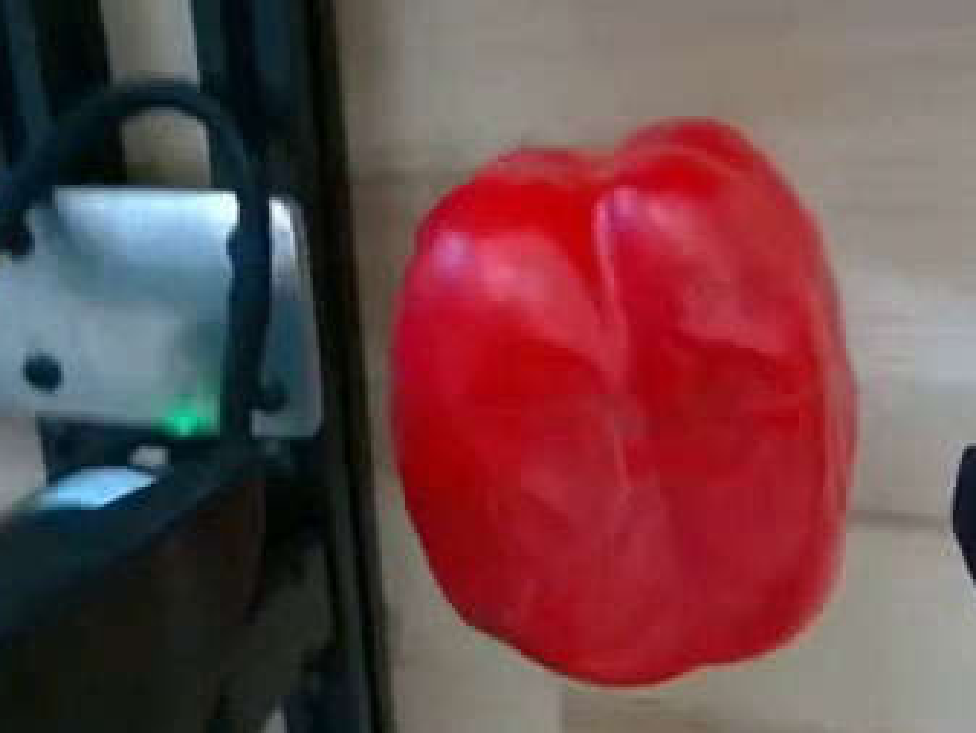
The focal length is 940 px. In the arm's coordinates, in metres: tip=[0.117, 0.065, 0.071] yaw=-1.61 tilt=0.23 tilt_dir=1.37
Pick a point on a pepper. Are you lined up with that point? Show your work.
Pepper: pixel (627, 395)
Going straight down, the gripper lands at: (639, 408)
Error right in the picture ≈ -0.002 m
Error up in the picture ≈ 0.002 m
Picture right, in the arm's axes = (cos(yaw), sin(yaw)) = (cos(-1.61), sin(-1.61)) = (-0.039, -0.999)
Picture up, in the arm's axes = (-sin(yaw), cos(yaw)) = (0.999, -0.039)
Move = error right × picture right + error up × picture up = -0.002 × (-0.039, -0.999) + 0.002 × (0.999, -0.039) = (0.002, 0.002) m
New position = tip + move = (0.117, 0.065) + (0.002, 0.002) = (0.119, 0.067) m
Distance to move = √(0.002² + 0.002²) = 0.003 m
Lined up (within 0.02 m)? 0.003 < 0.02, so yes
